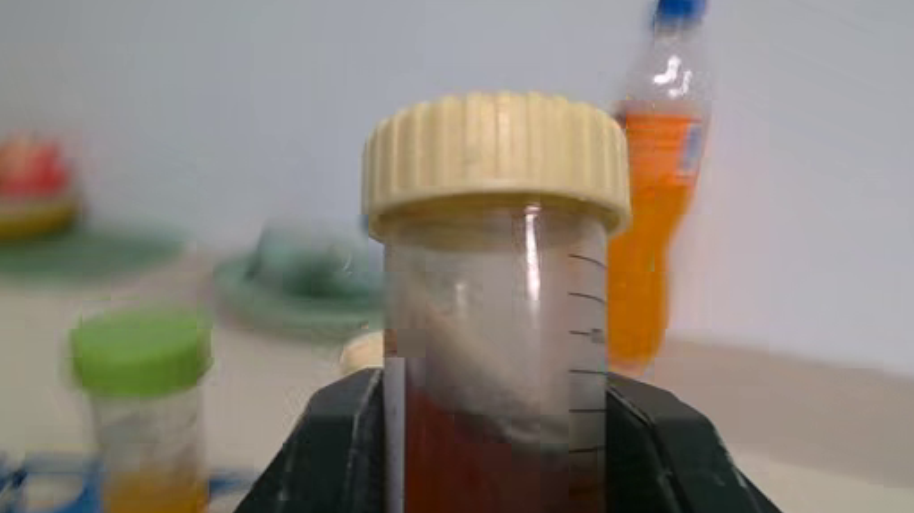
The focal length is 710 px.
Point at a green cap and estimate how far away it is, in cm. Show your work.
Position in the image: (149, 353)
Opposite edges: (72, 353), (210, 353)
Span in the image = 210 - 72 = 138 px
Physical span ≈ 3.2 cm
Depth = focal length × physical span / span in the image = 710 × 3.2 / 138 = 16.5 cm
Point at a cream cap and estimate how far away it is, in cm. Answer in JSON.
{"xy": [535, 143], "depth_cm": 7.3}
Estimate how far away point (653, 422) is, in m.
0.07
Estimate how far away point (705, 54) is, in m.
0.46
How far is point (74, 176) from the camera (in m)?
0.77
